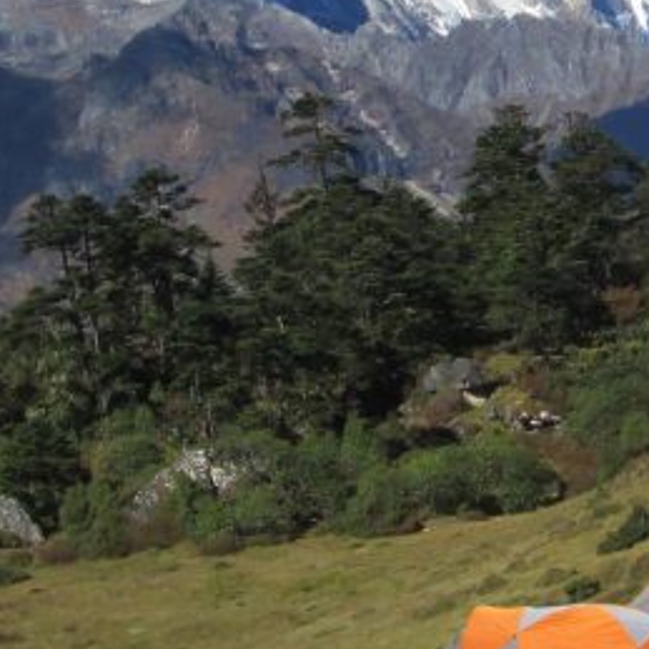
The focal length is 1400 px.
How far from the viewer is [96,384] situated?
259ft

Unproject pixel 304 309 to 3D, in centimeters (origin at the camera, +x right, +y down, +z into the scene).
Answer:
(-102, -81, 7339)

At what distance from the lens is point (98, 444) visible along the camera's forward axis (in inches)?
2910

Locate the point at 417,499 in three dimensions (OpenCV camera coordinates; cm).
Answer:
(396, 738, 6001)

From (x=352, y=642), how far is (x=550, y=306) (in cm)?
4070

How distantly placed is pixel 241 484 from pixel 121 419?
13.4m

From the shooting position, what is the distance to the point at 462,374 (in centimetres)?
7490

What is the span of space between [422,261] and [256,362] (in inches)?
468

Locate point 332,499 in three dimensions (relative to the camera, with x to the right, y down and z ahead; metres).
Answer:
(0.39, 7.70, 63.01)

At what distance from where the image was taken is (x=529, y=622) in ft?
72.6

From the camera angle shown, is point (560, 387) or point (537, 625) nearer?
point (537, 625)

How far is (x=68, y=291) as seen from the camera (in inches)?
3176

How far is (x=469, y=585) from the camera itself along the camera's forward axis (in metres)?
41.0

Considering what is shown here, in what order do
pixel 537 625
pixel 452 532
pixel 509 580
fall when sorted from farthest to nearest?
pixel 452 532
pixel 509 580
pixel 537 625

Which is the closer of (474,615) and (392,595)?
(474,615)

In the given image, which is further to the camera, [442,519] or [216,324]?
[216,324]

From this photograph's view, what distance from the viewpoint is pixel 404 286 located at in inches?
2980

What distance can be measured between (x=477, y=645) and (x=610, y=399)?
42.8 meters

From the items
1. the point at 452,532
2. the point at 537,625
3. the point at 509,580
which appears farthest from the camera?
the point at 452,532

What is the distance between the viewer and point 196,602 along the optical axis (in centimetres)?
5153

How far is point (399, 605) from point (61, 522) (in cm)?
3032

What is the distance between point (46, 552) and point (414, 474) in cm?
1704

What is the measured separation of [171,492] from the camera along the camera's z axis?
66000mm
